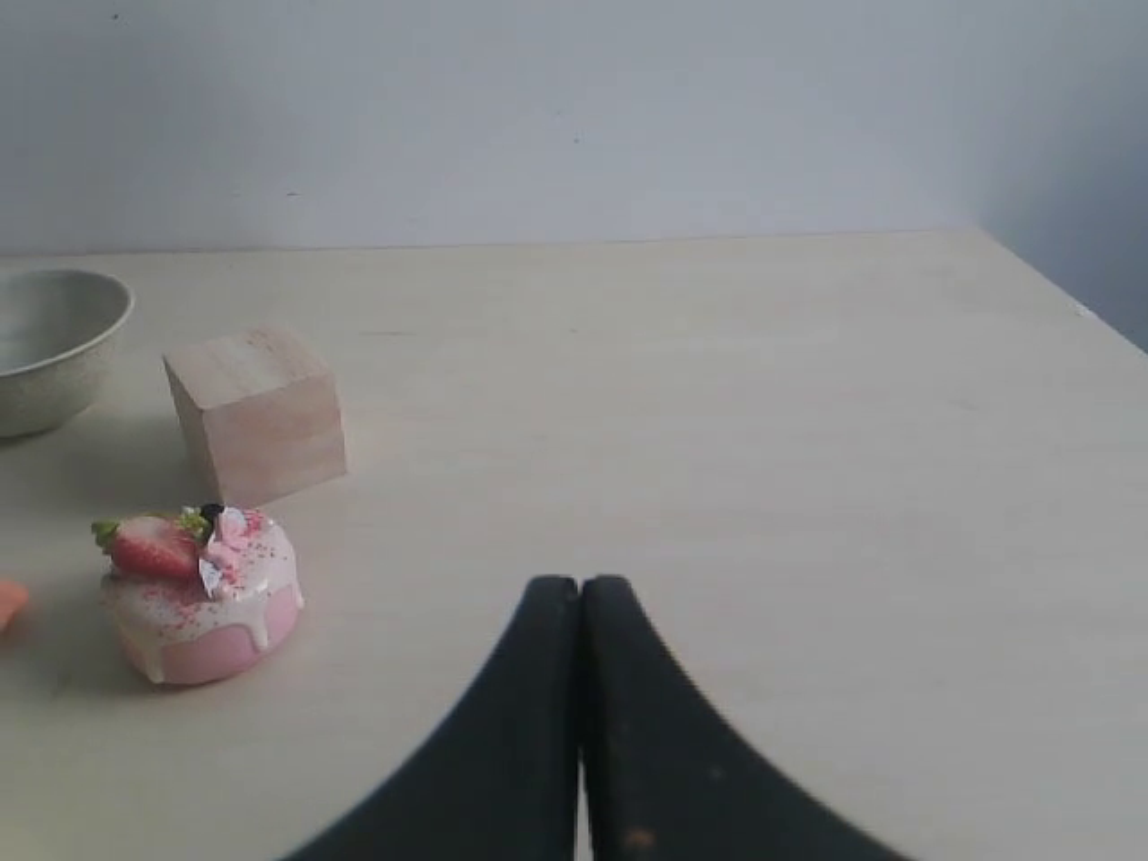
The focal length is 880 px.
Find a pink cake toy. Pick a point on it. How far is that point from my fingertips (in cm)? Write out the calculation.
Where the fingertips would meet: at (582, 643), depth ≈ 12.0 cm
Pink cake toy: at (201, 583), depth ≈ 31.3 cm
Ahead = object depth - fingertip depth = 31.3 - 12.0 = 19.3 cm
Right of the fingertips ≈ -13.1 cm
Down from the fingertips ≈ 3.3 cm
Straight-line distance = √(ahead² + right² + down²) = √(19.3² + (-13.1)² + 3.3²) = 23.6 cm
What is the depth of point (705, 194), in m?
0.680
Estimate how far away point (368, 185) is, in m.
0.653
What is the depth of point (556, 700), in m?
0.085
